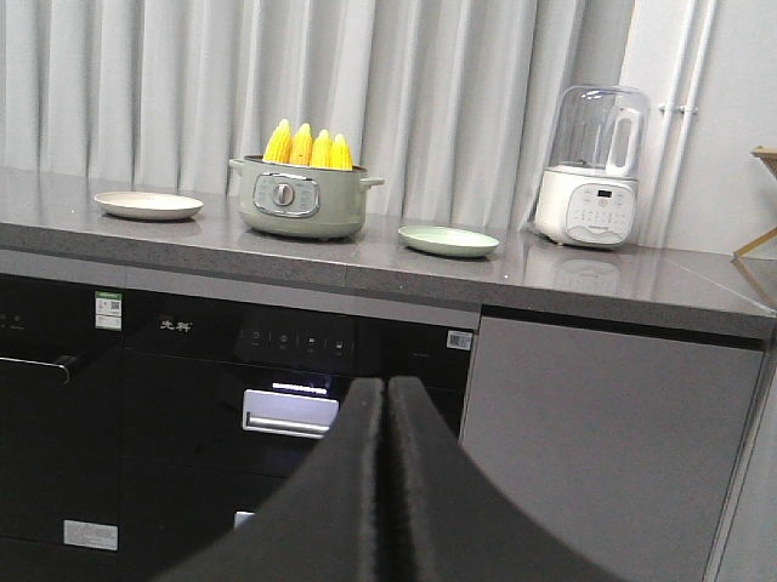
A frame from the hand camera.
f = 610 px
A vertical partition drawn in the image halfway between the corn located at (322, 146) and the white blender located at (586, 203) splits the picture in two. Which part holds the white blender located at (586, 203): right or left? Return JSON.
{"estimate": "right"}
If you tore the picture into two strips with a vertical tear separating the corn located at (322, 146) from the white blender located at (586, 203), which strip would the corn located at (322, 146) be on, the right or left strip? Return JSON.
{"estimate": "left"}
